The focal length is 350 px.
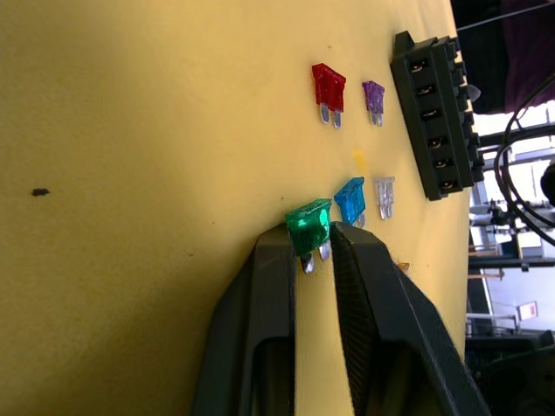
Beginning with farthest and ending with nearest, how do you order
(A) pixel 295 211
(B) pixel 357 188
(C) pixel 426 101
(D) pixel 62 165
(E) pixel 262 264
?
(C) pixel 426 101, (B) pixel 357 188, (A) pixel 295 211, (E) pixel 262 264, (D) pixel 62 165

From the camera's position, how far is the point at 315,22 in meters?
0.128

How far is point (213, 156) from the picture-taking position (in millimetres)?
79

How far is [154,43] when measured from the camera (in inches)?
2.70

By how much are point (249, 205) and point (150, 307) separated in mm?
34

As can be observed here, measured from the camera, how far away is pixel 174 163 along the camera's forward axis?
0.232 ft

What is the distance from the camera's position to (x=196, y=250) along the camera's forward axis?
0.073 metres

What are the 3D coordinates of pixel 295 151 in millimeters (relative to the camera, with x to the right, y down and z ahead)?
(6, -18, 107)

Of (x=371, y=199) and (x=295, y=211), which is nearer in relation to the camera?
(x=295, y=211)

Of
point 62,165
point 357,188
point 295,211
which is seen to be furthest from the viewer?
point 357,188

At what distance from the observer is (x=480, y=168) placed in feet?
0.721

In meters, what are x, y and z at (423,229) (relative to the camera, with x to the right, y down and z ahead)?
(0.092, 0.013, 0.215)

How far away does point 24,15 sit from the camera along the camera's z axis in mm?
52

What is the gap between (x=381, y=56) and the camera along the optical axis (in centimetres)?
18.9

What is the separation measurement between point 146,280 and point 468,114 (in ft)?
0.741

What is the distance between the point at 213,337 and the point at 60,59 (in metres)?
0.055

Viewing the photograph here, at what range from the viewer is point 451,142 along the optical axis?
0.209 metres

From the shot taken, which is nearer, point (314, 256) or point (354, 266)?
point (354, 266)

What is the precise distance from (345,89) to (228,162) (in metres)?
0.083

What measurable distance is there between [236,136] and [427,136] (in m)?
0.168

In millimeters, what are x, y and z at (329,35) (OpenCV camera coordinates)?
(21, -70, 137)
